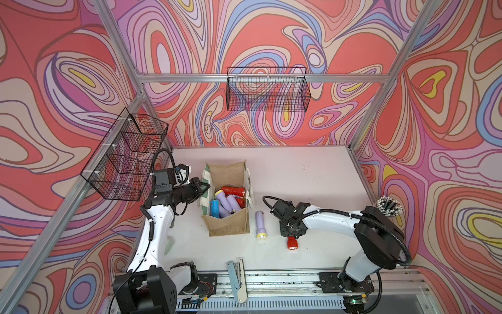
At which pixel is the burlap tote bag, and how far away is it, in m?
(226, 205), 0.897 m
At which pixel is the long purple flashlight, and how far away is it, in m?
(230, 201), 0.886 m
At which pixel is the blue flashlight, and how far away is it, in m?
(214, 207), 0.856 m
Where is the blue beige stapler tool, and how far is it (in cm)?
(237, 270), 76.2 cm
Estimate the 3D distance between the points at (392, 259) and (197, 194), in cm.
59.3
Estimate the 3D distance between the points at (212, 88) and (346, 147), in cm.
89.9
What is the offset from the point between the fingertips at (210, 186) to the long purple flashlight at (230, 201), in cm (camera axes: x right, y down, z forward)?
7.3, 8.0, 9.2
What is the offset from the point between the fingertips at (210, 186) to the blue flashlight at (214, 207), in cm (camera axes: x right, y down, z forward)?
0.6, 10.1, 6.1
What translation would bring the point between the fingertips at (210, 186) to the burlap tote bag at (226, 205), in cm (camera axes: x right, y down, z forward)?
5.1, 10.1, 10.2
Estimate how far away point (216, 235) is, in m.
0.864
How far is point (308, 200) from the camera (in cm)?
100.1
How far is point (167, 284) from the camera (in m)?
0.419
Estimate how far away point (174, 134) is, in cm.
118.1
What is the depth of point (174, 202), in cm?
57.1
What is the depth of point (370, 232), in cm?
45.8
